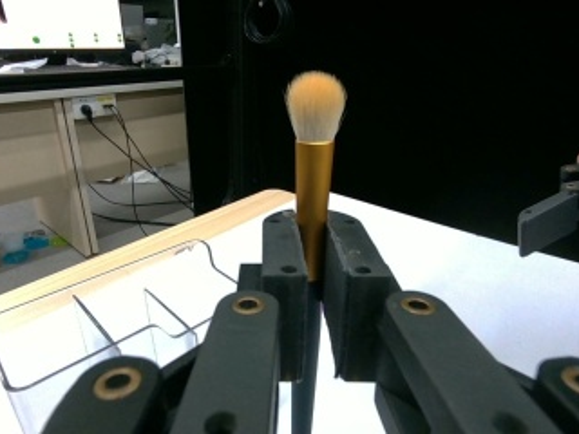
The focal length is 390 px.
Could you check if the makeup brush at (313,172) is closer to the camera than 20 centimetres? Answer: yes
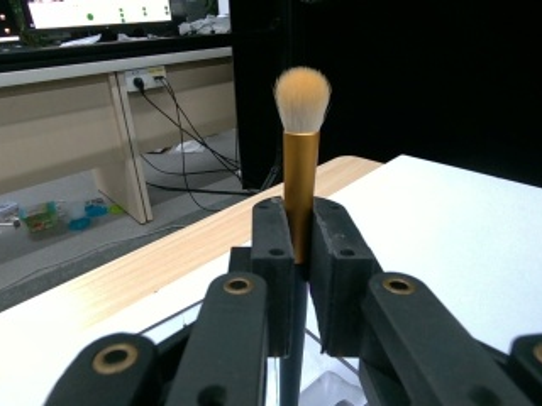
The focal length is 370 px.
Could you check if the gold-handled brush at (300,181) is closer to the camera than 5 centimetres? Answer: no
